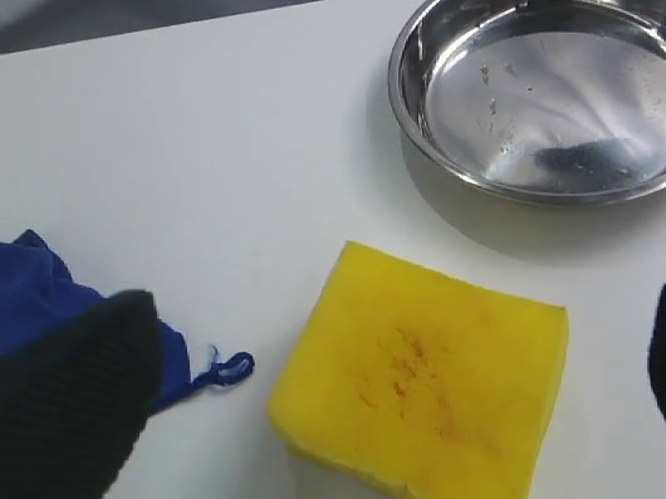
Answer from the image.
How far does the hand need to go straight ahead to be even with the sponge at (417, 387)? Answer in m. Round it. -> Around 0.13 metres.
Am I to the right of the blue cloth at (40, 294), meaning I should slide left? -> Yes.
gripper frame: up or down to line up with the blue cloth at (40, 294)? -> Down.
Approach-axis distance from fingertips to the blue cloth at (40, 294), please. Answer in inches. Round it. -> Around 9 inches.
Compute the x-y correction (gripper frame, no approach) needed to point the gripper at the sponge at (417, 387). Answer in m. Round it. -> Right: 0.01 metres and down: 0.11 metres.
